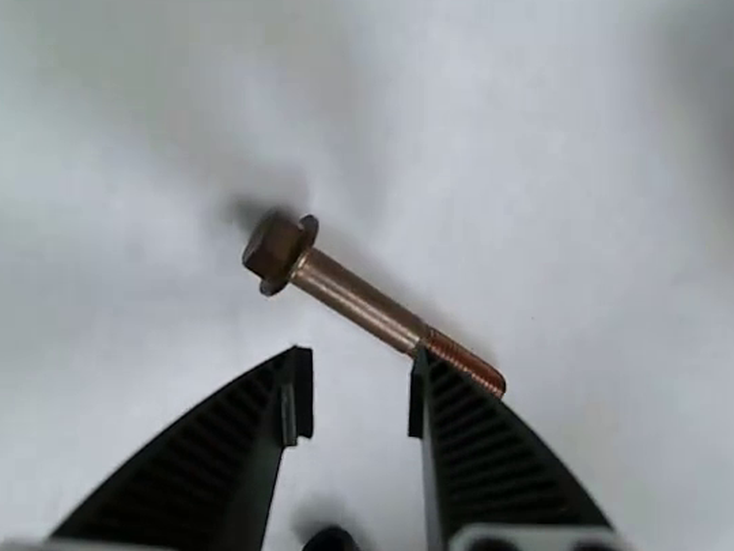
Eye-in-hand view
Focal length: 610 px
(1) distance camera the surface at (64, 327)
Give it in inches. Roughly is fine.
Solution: roughly 6 in
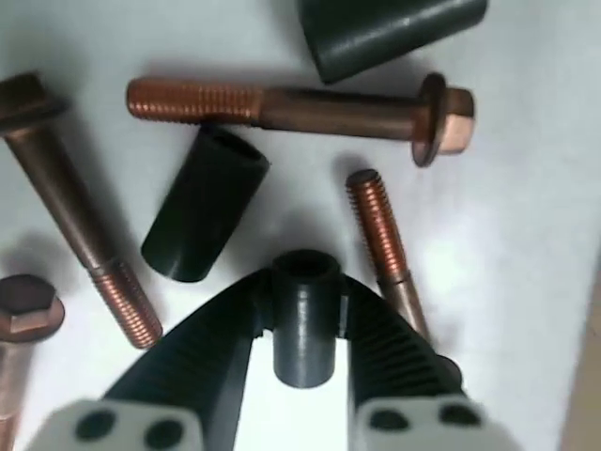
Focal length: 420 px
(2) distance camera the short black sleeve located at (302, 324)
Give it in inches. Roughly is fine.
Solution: roughly 4 in
